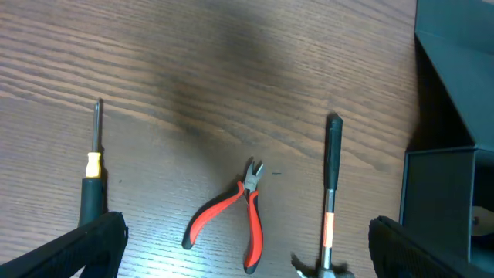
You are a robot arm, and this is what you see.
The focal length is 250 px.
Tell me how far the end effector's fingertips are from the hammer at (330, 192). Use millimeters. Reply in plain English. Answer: The Euclidean distance from the gripper fingertips to the hammer at (330, 192) is 201 mm.
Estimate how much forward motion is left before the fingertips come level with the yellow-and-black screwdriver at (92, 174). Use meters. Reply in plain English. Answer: The remaining forward travel before the fingers are even with the yellow-and-black screwdriver at (92, 174) is 0.120 m.
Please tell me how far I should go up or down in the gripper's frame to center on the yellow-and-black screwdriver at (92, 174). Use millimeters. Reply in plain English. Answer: The up/down offset of the yellow-and-black screwdriver at (92, 174) from the tool axis, in the gripper's own frame, is 57 mm down.
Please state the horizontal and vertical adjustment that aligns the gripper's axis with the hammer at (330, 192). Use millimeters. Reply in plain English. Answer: To line the gripper up with the hammer at (330, 192) in its own frame, it should move 90 mm right and 100 mm down.
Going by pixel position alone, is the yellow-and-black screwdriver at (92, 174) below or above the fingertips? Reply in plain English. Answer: In the camera image, the yellow-and-black screwdriver at (92, 174) is above the fingertips.
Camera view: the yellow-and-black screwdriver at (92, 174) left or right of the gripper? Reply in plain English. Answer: Aligning the TCP with the yellow-and-black screwdriver at (92, 174) requires a shift to the left.
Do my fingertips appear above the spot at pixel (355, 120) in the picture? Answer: No.
